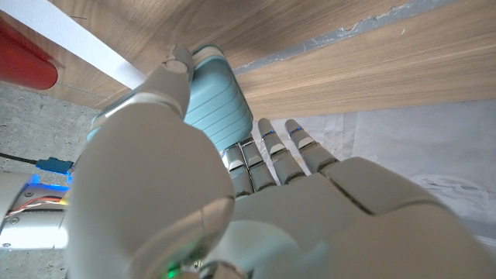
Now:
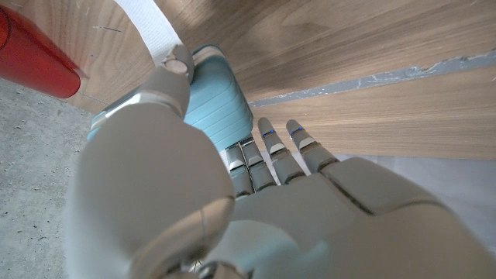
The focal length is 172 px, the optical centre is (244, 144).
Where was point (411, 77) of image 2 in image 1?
[342, 37]
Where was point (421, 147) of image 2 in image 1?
[375, 100]
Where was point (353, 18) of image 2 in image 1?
out of view
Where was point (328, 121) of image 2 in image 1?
[292, 85]
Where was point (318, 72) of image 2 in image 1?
[268, 40]
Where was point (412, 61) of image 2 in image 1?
[338, 23]
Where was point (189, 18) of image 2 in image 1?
[145, 2]
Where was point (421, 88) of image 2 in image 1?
[354, 46]
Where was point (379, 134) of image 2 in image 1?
[337, 92]
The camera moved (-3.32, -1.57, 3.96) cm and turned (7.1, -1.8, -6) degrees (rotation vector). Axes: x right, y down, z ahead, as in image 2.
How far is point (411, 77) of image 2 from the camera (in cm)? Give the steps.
Match in image 1: (342, 37)
Lens distortion: small, but non-square pixels can throw off triangulation
Depth by eye ≈ 16.9 cm
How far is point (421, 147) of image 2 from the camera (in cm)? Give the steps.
Match in image 1: (375, 100)
Lens distortion: small
Corrected for the turn = (375, 100) rotated by (-7.1, 1.8, 6) degrees = (384, 135)
Parallax in x = 384 - 421 = -37 px
Pixels from centre = 384 - 244 = 140 px
Depth = (focal length × move right - pixels from centre × move ahead) / parallax = (172 × (-3.32) - 140 × 3.96) / (-37) = (-571.04 - 554.4) / (-37) = -1125.44 / (-37) = 30.4 cm
